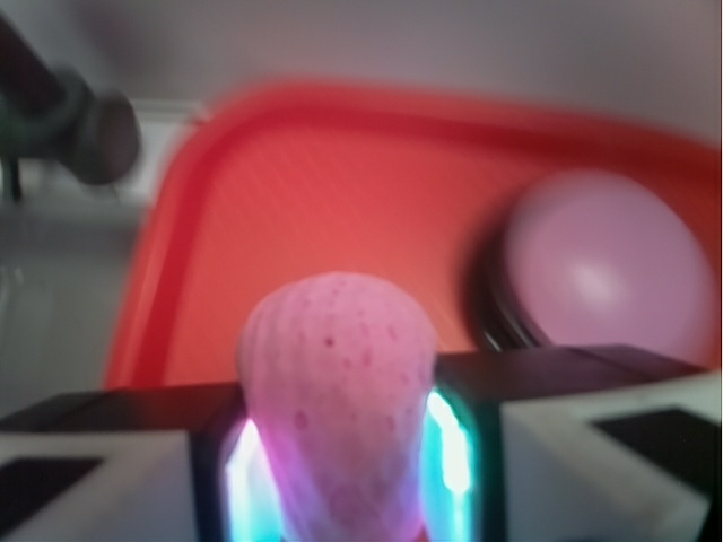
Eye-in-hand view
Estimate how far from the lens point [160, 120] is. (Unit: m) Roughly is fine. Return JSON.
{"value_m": 0.20}

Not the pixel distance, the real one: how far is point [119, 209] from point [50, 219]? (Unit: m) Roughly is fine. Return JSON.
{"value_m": 0.04}

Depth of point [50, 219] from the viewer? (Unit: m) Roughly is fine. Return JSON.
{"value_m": 0.19}

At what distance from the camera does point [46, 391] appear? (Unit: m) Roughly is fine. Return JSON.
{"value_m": 0.17}

